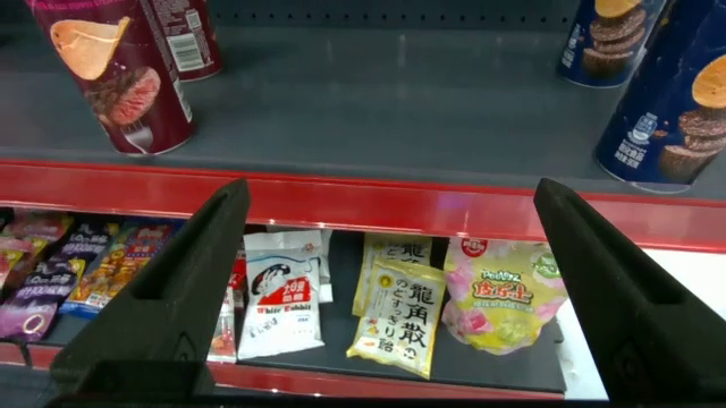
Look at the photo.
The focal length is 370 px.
Would pushing the yellow-white packet at pixel (399, 321) to the left, as seen from the camera, move it toward the maroon can at pixel (102, 32)? yes
Would a gripper nudging the maroon can at pixel (102, 32) straight to the image's closest side edge push it left or right? left
If you covered the right half of this photo with your hand, would most of the blue can at pixel (614, 23) still be visible? no
Looking at this photo, which side of the blue can at pixel (614, 23) holds the yellow-white packet at pixel (399, 321), left or right? left
